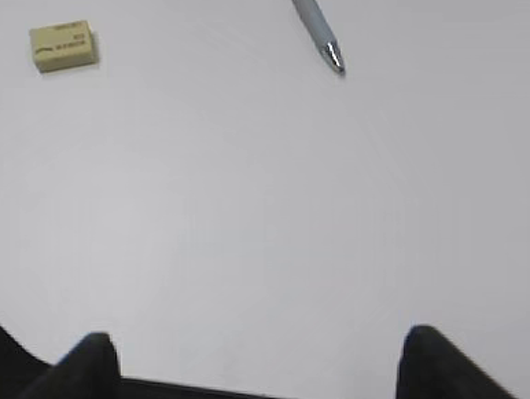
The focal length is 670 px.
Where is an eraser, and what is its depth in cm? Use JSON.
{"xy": [61, 46], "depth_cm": 36.6}
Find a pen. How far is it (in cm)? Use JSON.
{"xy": [313, 18], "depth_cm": 37.6}
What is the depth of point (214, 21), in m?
0.385
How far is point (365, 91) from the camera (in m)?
0.370
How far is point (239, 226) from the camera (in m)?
0.343
